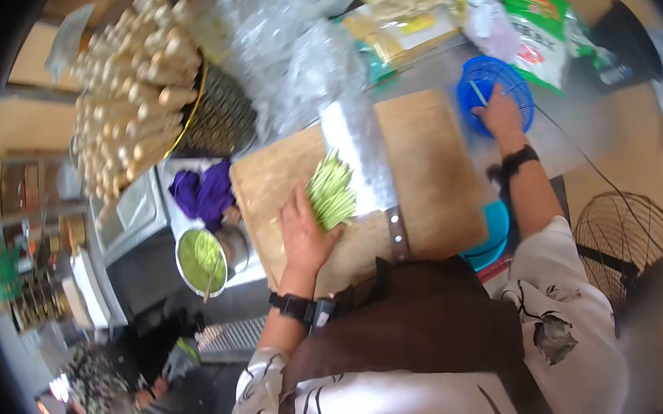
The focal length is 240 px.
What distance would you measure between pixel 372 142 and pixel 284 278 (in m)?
0.297

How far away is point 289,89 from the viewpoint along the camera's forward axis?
42.5 cm

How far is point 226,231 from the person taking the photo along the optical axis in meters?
0.570

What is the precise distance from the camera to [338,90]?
436 millimetres

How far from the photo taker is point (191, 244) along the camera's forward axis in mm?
527

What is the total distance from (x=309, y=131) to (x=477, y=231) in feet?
1.323

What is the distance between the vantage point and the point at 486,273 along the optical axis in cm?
84.5

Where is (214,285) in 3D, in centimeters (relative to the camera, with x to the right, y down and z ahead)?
(-28.8, 18.8, 52.5)

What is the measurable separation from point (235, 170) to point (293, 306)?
1.043ft

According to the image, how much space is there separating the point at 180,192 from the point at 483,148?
2.346ft

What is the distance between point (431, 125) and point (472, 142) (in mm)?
105

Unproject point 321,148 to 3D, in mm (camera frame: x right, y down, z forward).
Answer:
(-21, -115, 473)

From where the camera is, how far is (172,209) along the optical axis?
57.7cm

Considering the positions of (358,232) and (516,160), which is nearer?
(516,160)

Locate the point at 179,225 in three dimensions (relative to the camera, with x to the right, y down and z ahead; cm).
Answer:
(-42.4, 5.0, 58.0)

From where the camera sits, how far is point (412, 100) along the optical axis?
1.421ft

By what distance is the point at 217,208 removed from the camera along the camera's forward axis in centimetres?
53.0

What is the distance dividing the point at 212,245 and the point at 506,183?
0.609 meters

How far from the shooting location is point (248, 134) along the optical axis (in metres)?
0.476
